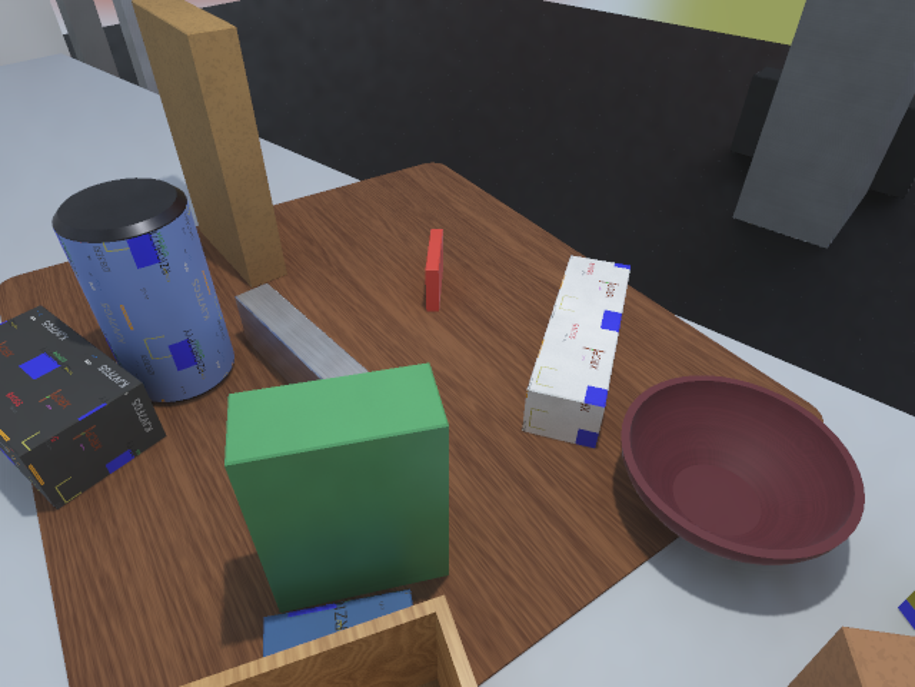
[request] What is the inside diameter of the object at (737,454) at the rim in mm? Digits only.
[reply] 105
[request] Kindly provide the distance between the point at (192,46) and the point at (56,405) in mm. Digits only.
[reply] 218
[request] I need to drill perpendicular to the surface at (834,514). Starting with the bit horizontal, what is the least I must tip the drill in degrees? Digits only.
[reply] 28
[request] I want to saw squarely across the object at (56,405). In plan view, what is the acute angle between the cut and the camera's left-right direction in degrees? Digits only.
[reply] 53
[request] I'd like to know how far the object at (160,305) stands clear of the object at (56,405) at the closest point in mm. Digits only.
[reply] 6
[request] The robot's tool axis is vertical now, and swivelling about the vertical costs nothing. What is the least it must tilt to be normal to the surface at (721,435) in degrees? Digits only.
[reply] 42
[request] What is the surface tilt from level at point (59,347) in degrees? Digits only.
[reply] 0
